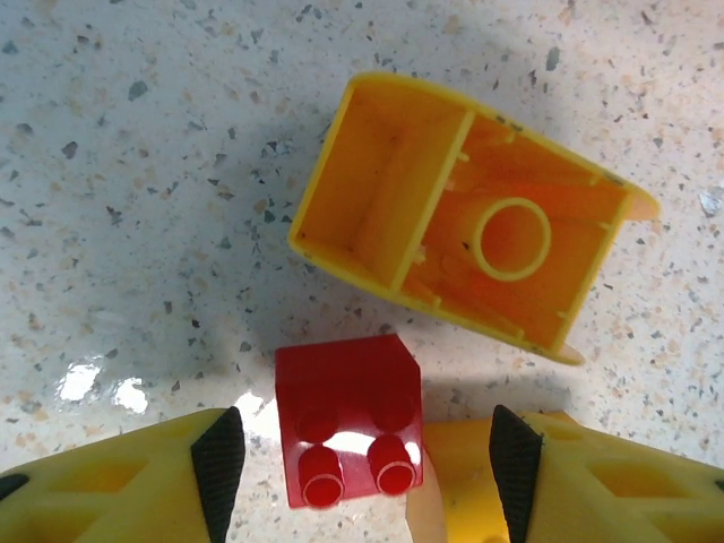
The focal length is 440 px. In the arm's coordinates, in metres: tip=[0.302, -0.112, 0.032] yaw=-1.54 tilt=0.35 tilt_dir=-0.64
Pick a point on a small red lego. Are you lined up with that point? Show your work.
Small red lego: pixel (348, 419)
Spot straight below the gripper: (365, 426)
Offset right in the image ≈ -0.003 m
Offset up in the image ≈ 0.001 m
Image right, in the arm's axes = (cos(yaw), sin(yaw)) = (cos(-1.54), sin(-1.54)) = (0.031, -1.000)
Image up, in the arm's axes = (-sin(yaw), cos(yaw)) = (1.000, 0.031)
Move = offset right * image right + offset up * image up = -0.003 * (0.031, -1.000) + 0.001 * (1.000, 0.031) = (0.001, 0.003) m
Target = tip + move = (0.302, -0.112) + (0.001, 0.003) = (0.303, -0.109) m
Distance to move = sqrt(0.001^2 + 0.003^2) = 0.003 m
Lined up (within 0.02 m)? 0.003 < 0.02, so yes
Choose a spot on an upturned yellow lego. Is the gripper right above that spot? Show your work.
Upturned yellow lego: pixel (475, 255)
Spot straight below the gripper: (365, 426)
Offset right in the image ≈ 0.013 m
Offset up in the image ≈ 0.041 m
Image right, in the arm's axes = (cos(yaw), sin(yaw)) = (cos(-1.54), sin(-1.54)) = (0.031, -1.000)
Image up, in the arm's axes = (-sin(yaw), cos(yaw)) = (1.000, 0.031)
Move = offset right * image right + offset up * image up = 0.013 * (0.031, -1.000) + 0.041 * (1.000, 0.031) = (0.041, -0.012) m
Target = tip + move = (0.302, -0.112) + (0.041, -0.012) = (0.343, -0.124) m
Distance to move = sqrt(0.041^2 + (-0.012)^2) = 0.043 m
Lined up (within 0.02 m)? 0.043 >= 0.02, so no
